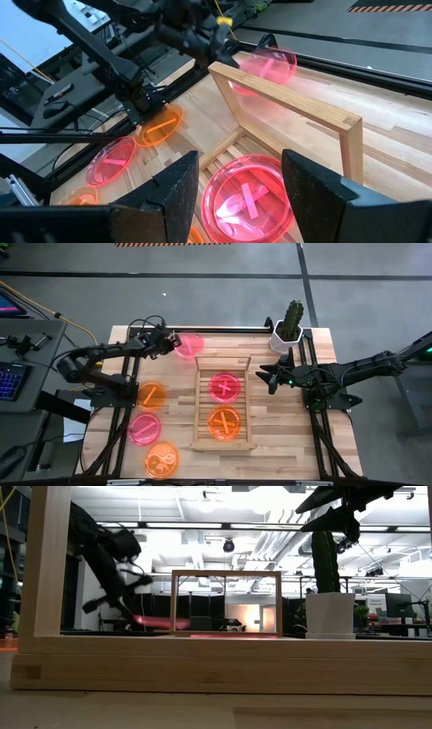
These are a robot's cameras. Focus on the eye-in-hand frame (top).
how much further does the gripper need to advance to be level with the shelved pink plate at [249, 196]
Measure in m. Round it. Approximately 0.20 m
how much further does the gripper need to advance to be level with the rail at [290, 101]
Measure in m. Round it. Approximately 0.13 m
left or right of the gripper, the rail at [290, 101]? Right
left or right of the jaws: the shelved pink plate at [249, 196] Right
